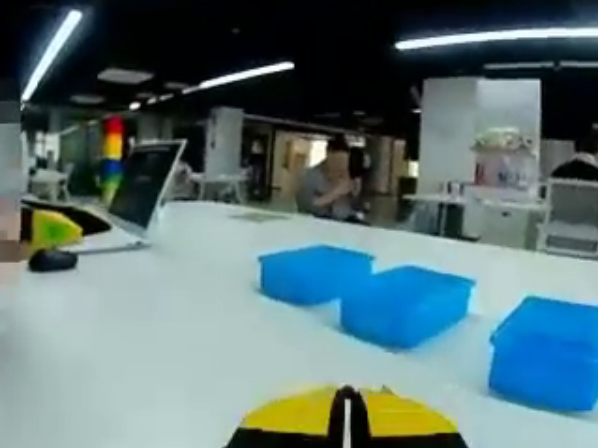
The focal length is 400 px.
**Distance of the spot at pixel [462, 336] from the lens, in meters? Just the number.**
0.459

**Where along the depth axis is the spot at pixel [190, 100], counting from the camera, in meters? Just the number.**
5.351

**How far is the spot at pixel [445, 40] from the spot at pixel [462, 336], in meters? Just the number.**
3.847

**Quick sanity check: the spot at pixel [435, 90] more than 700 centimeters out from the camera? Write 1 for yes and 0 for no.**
0

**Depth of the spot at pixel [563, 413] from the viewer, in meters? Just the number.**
0.268

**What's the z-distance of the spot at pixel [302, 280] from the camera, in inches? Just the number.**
22.4

